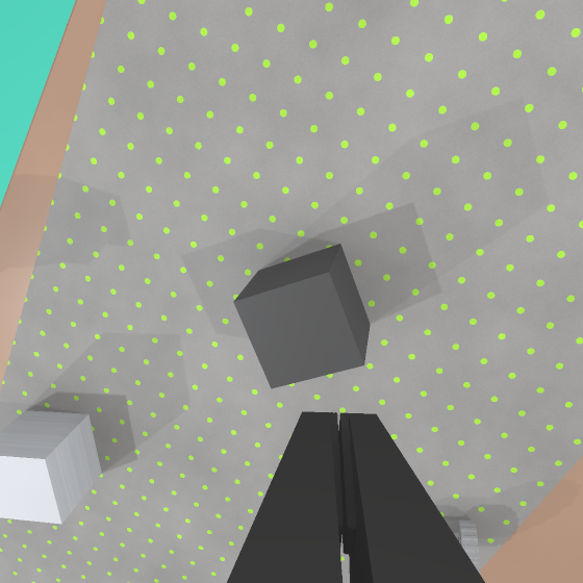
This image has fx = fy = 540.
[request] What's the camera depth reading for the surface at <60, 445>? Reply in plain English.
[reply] Roughly 30.4cm from the viewpoint.
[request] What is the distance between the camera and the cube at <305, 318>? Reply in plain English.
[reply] That's 23.2cm.
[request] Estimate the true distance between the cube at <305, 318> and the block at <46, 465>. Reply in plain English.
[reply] Roughly 17.3cm in a straight line.
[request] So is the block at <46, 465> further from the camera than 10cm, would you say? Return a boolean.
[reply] True
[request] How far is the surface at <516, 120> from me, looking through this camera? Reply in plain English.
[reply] 23.0cm, roughly.
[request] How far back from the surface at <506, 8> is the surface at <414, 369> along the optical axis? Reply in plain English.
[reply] The surface at <414, 369> is farther by 6.2cm.
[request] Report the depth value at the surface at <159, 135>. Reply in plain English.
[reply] 26.2cm, roughly.
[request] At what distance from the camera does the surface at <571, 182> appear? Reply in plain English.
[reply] Roughly 23.5cm from the viewpoint.
